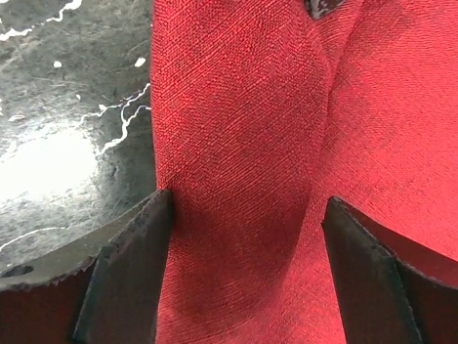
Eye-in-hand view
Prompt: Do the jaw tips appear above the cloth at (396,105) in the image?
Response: no

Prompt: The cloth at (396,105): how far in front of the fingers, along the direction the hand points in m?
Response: 0.048 metres

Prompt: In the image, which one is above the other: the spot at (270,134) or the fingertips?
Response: the spot at (270,134)

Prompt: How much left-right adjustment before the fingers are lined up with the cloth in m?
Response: 0.070 metres right

